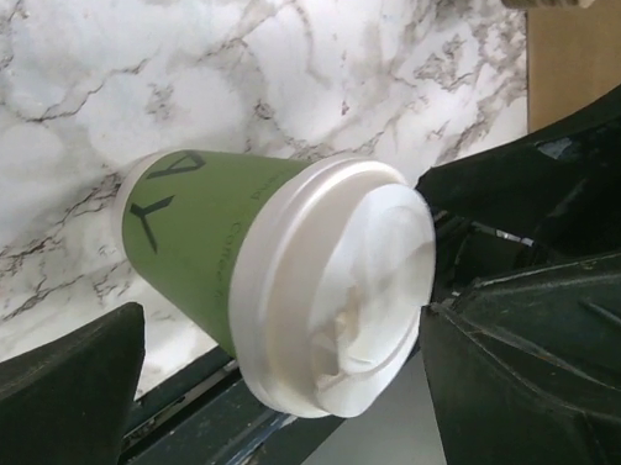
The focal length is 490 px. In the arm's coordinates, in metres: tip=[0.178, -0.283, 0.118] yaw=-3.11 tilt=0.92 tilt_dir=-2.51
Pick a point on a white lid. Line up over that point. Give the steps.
White lid: at (332, 273)
Where the gripper would land: (281, 314)
Error right in the image ≈ 0.007 m
Error up in the image ≈ 0.016 m
Image right, in the arm's axes = (cos(yaw), sin(yaw)) = (cos(-3.11), sin(-3.11)) = (-1.000, -0.032)
Image up, in the arm's axes = (-sin(yaw), cos(yaw)) = (0.032, -1.000)
Move = error right × image right + error up × image up = 0.007 × (-1.000, -0.032) + 0.016 × (0.032, -1.000) = (-0.006, -0.016) m
Target = tip + move = (0.178, -0.283) + (-0.006, -0.016) = (0.172, -0.299) m
Length of the move = √((-0.006)² + (-0.016)²) = 0.017 m
Lined up before the move (within 0.02 m)? 0.017 < 0.02, so yes
